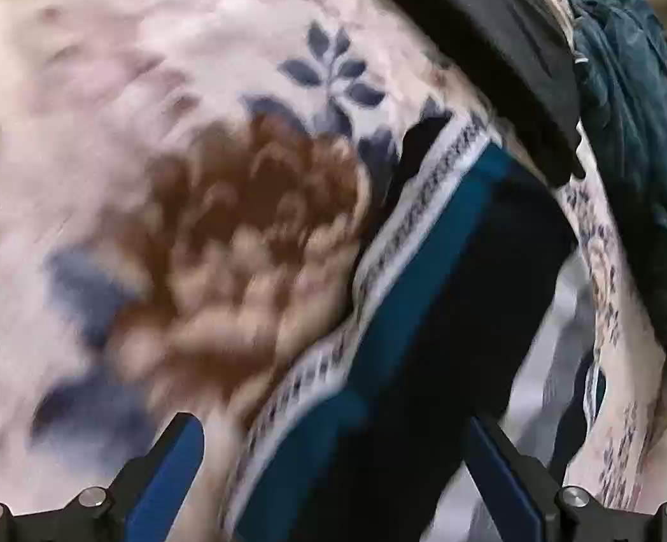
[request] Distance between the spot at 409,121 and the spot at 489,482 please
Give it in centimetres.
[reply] Roughly 21.3 centimetres in a straight line.
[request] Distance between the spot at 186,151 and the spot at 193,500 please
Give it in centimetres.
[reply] Roughly 14.0 centimetres in a straight line.
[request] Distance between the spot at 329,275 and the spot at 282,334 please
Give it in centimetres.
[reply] Roughly 3.6 centimetres in a straight line.
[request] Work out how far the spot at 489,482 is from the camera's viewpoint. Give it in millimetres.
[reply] 86 millimetres or so.
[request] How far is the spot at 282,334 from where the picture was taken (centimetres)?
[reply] 16.2 centimetres.
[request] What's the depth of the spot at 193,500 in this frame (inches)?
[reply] Estimated at 5.0 inches.
